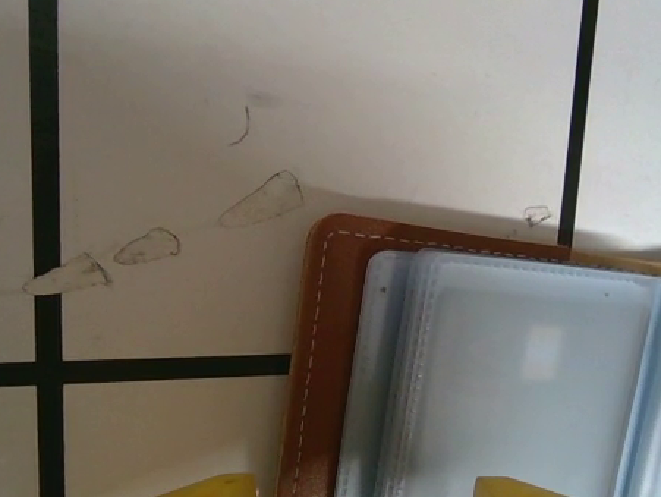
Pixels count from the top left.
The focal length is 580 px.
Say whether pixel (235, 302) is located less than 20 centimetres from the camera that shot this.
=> yes
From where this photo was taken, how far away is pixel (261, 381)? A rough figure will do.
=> 11 centimetres from the camera.
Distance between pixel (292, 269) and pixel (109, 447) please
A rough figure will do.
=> Straight line: 4 centimetres.
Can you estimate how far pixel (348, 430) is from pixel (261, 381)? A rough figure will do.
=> About 2 centimetres, straight-line.
